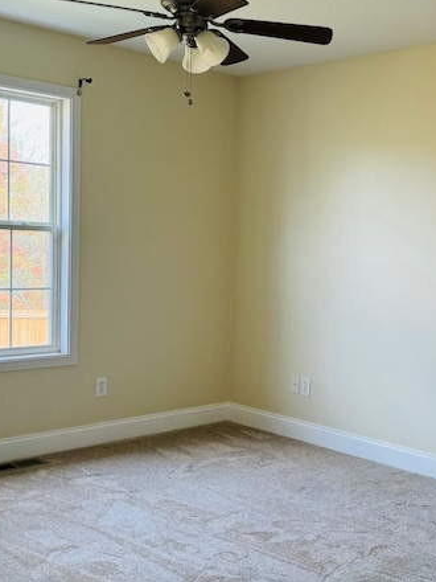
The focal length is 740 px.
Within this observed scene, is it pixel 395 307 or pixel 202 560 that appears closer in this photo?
pixel 202 560

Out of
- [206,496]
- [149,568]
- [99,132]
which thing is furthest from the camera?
[99,132]

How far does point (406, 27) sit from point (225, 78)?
1.74 meters

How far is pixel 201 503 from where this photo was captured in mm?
3835

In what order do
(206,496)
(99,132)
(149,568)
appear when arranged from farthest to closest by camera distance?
1. (99,132)
2. (206,496)
3. (149,568)

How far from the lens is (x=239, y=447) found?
488cm

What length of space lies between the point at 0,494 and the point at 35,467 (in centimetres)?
45

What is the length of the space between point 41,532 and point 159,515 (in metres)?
0.56

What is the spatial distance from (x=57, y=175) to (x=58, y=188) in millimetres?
82

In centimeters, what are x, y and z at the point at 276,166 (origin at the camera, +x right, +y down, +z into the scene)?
(42, -88, 527)

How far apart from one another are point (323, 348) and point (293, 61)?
1916 mm

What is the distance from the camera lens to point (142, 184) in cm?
502

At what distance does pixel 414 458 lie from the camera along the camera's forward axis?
4.42m

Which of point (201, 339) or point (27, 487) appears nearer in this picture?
point (27, 487)

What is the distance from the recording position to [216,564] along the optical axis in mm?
3111

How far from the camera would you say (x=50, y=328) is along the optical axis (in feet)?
15.6

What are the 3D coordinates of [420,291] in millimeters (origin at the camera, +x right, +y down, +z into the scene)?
(1226, 4, 4403)

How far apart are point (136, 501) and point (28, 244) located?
5.63 ft

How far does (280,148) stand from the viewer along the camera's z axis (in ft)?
17.2

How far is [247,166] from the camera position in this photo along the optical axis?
5.50 m

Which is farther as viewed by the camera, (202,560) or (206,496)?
(206,496)

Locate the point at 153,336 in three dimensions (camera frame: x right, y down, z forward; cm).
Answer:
(-43, 32, 517)

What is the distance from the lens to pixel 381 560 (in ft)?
10.4
